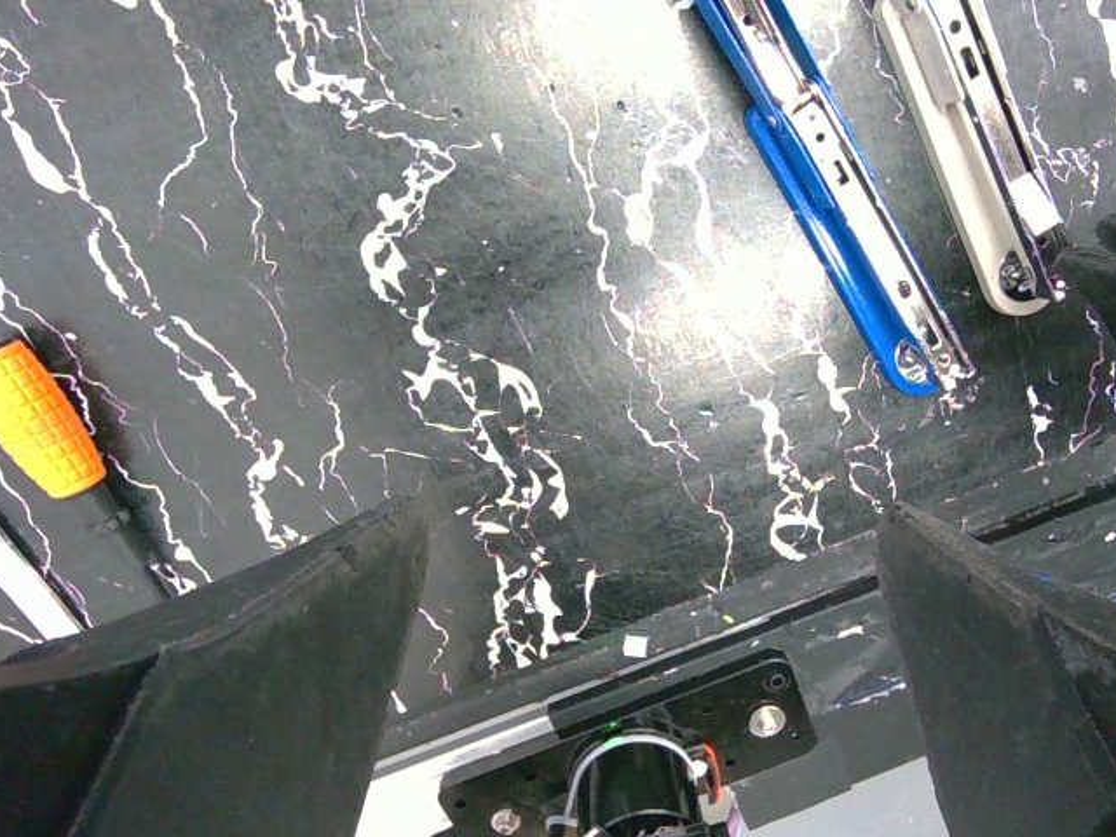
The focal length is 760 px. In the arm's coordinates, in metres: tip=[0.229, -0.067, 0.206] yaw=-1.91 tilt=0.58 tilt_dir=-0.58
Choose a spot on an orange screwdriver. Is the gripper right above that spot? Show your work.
Orange screwdriver: pixel (4, 382)
Going straight down, the gripper lands at: (586, 333)
Offset right in the image ≈ -0.220 m
Offset up in the image ≈ -0.009 m
Image right, in the arm's axes = (cos(yaw), sin(yaw)) = (cos(-1.91), sin(-1.91)) = (-0.333, -0.943)
Image up, in the arm's axes = (-sin(yaw), cos(yaw)) = (0.943, -0.333)
Move = offset right × image right + offset up × image up = -0.220 × (-0.333, -0.943) + (-0.009) × (0.943, -0.333) = (0.065, 0.210) m
New position = tip + move = (0.229, -0.067) + (0.065, 0.210) = (0.294, 0.143) m
Distance to move = √(0.065² + 0.210²) = 0.220 m
Lined up (within 0.02 m)? 0.220 ≥ 0.02, so no
